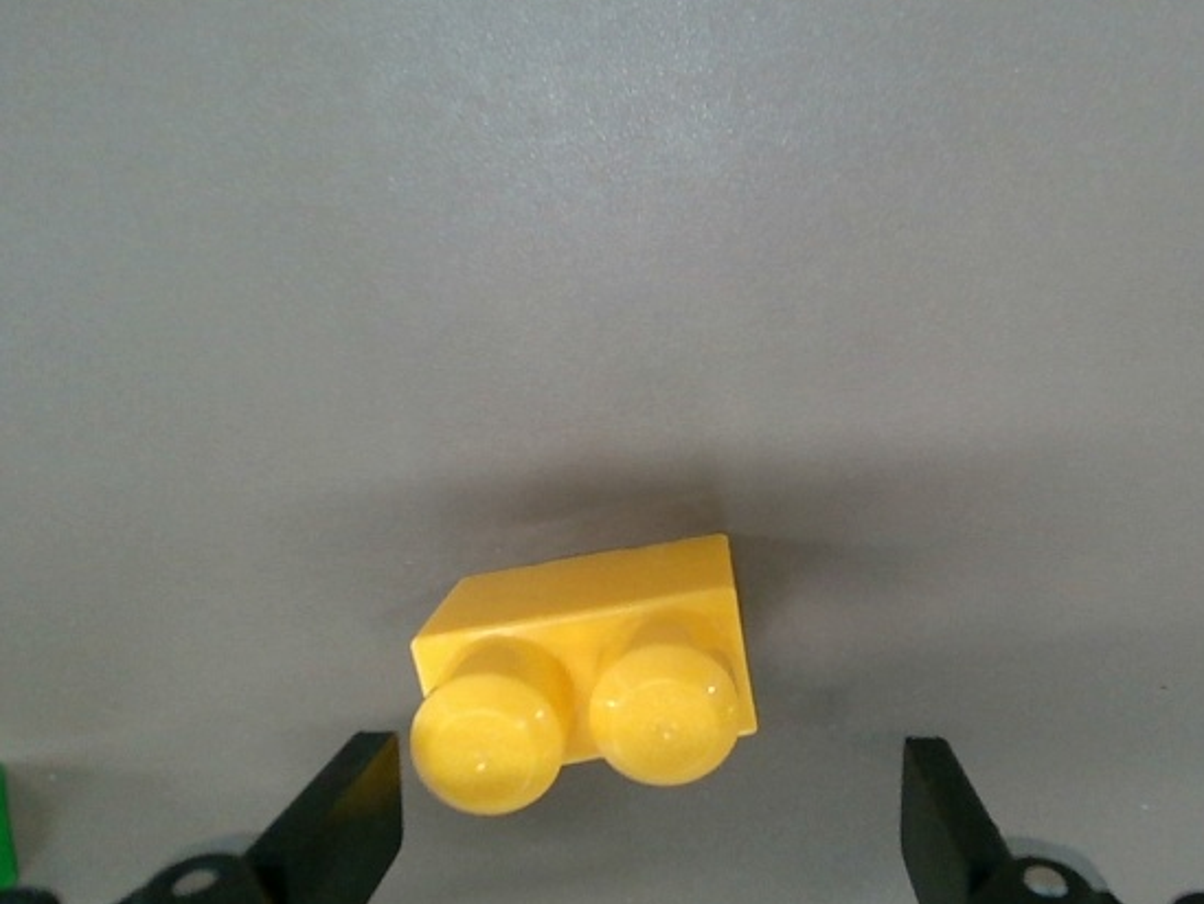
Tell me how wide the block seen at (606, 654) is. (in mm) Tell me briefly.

About 58 millimetres, judging by the image.

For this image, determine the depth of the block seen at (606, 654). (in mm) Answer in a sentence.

That's 154 millimetres.

